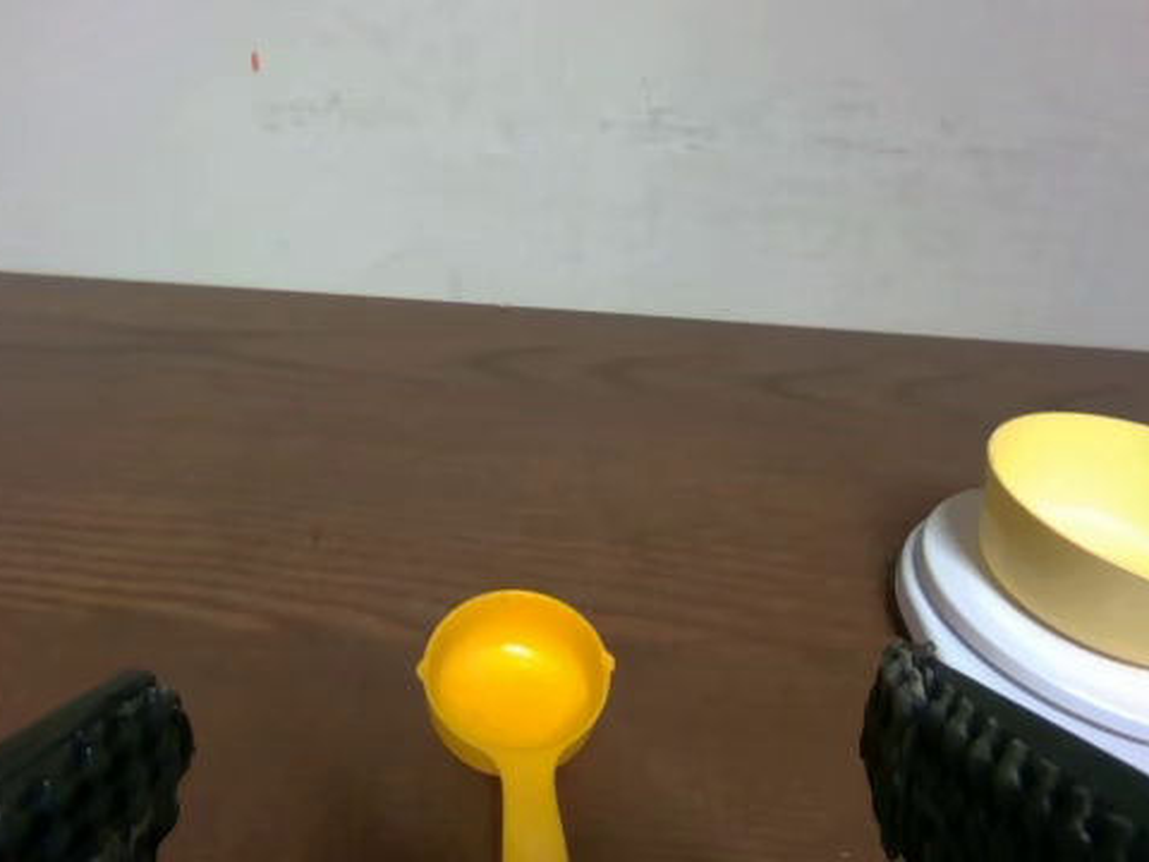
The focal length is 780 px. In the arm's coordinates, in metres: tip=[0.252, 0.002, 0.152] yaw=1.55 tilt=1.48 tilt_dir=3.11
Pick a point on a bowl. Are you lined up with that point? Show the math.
Bowl: pixel (1133, 523)
Going straight down, the gripper lands: below the picture
Error right in the picture: about 0.271 m
Error up in the picture: about 0.200 m
Picture right, in the arm's axes = (cos(yaw), sin(yaw)) = (cos(1.55), sin(1.55)) = (0.021, 1.000)
Picture up, in the arm's axes = (-sin(yaw), cos(yaw)) = (-1.000, 0.021)
Move = error right * picture right + error up * picture up = 0.271 * (0.021, 1.000) + 0.200 * (-1.000, 0.021) = (-0.194, 0.275) m
Goal = tip + move = (0.252, 0.002) + (-0.194, 0.275) = (0.058, 0.277) m
Distance to move = sqrt((-0.194)^2 + 0.275^2) = 0.337 m
Lined up (within 0.02 m)? 0.337 >= 0.02, so no
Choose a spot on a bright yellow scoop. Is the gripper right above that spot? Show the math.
Bright yellow scoop: pixel (515, 666)
Going straight down, the gripper lands: below the picture
Error right in the picture: about 0.009 m
Error up in the picture: about 0.133 m
Picture right, in the arm's axes = (cos(yaw), sin(yaw)) = (cos(1.55), sin(1.55)) = (0.021, 1.000)
Picture up, in the arm's axes = (-sin(yaw), cos(yaw)) = (-1.000, 0.021)
Move = error right * picture right + error up * picture up = 0.009 * (0.021, 1.000) + 0.133 * (-1.000, 0.021) = (-0.133, 0.012) m
Goal = tip + move = (0.252, 0.002) + (-0.133, 0.012) = (0.119, 0.014) m
Distance to move = sqrt((-0.133)^2 + 0.012^2) = 0.134 m
Lined up (within 0.02 m)? 0.134 >= 0.02, so no
